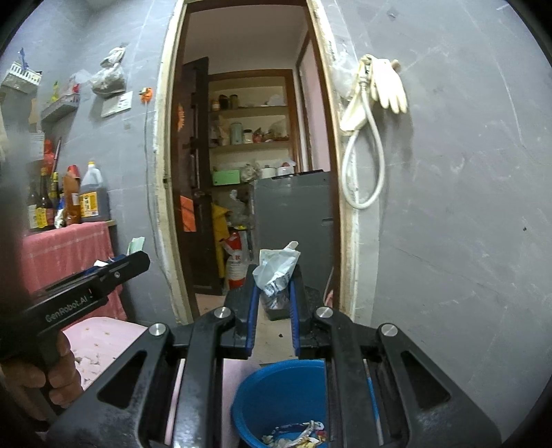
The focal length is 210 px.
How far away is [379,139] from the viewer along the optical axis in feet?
1.955

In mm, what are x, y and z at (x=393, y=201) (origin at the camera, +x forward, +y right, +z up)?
(656, 428, 61)

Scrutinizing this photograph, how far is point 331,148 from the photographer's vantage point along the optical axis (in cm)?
83.8

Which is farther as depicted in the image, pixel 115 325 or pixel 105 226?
pixel 105 226

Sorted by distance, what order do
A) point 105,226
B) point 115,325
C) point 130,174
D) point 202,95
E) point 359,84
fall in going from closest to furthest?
point 115,325 → point 359,84 → point 105,226 → point 130,174 → point 202,95

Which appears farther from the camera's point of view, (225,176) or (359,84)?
(225,176)

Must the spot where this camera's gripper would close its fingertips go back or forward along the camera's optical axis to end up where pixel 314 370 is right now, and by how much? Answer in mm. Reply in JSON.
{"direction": "forward", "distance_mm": 250}

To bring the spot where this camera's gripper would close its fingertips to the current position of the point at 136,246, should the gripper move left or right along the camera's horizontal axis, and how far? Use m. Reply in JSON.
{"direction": "left", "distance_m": 0.130}

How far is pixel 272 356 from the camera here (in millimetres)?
885

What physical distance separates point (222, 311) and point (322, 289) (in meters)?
1.234

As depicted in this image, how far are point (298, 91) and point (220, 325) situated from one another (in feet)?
7.149

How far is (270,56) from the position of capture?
1692mm

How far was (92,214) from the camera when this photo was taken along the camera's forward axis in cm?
59.9

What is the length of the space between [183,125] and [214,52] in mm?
903

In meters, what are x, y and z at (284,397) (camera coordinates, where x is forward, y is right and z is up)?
(0.374, 0.030, -0.430)

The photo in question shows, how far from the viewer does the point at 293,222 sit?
1.139 m

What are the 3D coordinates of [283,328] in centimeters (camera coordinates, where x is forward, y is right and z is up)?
(111.9, 6.5, -64.1)

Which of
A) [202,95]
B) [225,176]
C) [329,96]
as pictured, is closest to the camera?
[329,96]

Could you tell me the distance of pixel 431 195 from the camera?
1.519 ft

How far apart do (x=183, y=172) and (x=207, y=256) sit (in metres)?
0.668

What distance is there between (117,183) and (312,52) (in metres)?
1.629

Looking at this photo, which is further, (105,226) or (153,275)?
(153,275)

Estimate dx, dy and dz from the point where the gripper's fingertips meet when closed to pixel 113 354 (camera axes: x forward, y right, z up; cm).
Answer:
(14.3, -32.6, -24.1)

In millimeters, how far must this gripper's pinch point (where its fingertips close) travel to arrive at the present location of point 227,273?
1653

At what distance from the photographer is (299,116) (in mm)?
1851

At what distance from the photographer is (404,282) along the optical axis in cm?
59.7

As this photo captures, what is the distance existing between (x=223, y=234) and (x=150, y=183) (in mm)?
1024
